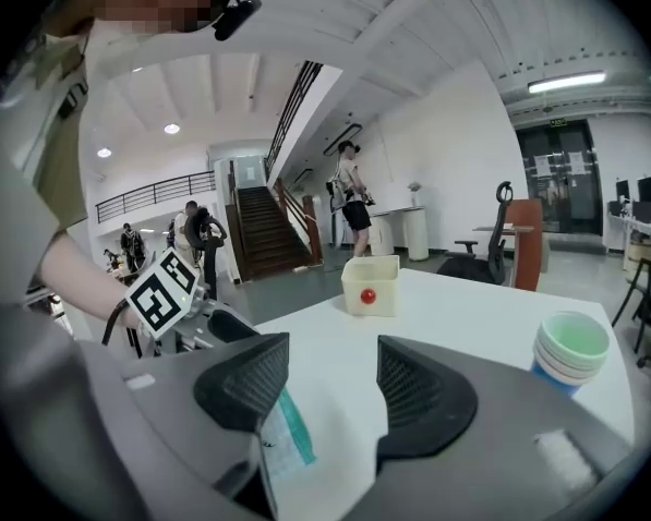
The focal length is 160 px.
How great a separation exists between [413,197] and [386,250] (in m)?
0.95

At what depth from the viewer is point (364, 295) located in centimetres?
30.5

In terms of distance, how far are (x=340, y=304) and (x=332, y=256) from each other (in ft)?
10.21

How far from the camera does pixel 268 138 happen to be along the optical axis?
594.5 centimetres

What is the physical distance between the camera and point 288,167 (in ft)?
12.37

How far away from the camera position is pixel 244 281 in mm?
2598

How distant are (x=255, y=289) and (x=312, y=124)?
2675 mm

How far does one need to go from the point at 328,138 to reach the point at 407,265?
119.47 inches

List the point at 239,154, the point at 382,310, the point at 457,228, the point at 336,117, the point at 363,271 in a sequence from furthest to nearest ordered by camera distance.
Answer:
the point at 239,154, the point at 336,117, the point at 457,228, the point at 363,271, the point at 382,310

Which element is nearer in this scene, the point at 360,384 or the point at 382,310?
the point at 360,384

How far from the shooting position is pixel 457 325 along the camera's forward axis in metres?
0.23

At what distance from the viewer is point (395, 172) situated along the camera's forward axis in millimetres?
2428

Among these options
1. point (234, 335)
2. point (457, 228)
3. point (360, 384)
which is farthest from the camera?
point (457, 228)

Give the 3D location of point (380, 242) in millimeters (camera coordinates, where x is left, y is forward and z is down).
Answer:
(-895, 2589, -295)

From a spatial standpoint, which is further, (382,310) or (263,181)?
(263,181)

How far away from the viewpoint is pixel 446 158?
1.62 m

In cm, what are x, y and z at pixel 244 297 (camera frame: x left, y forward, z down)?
(106.7, 203.3, 48.6)

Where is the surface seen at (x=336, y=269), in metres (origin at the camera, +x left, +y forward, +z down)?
(-0.174, 2.602, 0.148)

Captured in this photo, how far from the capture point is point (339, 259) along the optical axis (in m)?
3.14

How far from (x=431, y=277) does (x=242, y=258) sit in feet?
8.83

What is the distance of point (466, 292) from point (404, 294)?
0.516ft

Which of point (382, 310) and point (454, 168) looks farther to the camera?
point (454, 168)

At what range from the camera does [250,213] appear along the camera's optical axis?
4.31 m
